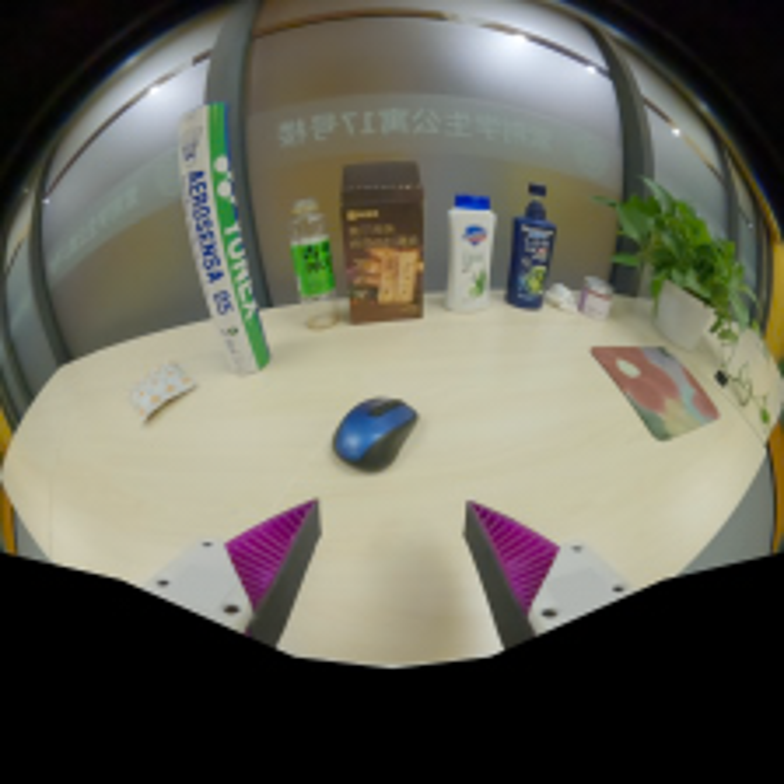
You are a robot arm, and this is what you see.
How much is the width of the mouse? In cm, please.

Around 5.4 centimeters, I'd say.

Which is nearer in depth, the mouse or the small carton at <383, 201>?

Going with the mouse.

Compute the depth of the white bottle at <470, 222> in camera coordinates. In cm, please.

It's roughly 40.6 centimeters from the lens.

